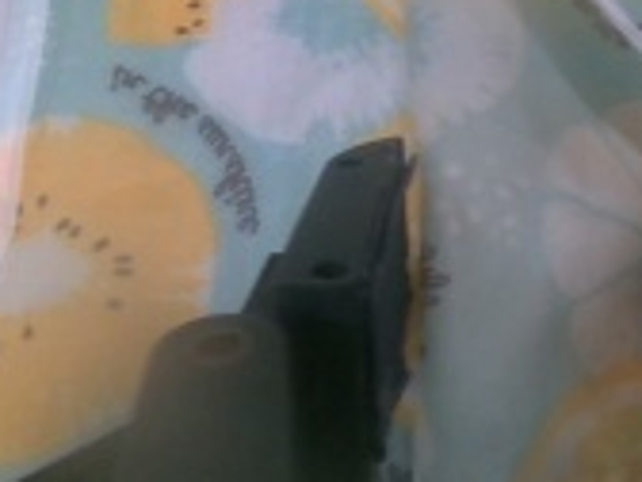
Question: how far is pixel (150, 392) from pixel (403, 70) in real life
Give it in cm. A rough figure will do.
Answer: 5 cm.

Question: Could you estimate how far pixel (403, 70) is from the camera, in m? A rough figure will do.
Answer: 0.10 m.

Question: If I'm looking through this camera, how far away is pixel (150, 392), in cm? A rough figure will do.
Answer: 7 cm.

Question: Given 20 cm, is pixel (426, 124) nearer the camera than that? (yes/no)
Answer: Yes.

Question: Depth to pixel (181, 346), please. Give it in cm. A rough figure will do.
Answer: 7 cm.

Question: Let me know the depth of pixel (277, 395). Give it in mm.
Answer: 64 mm.

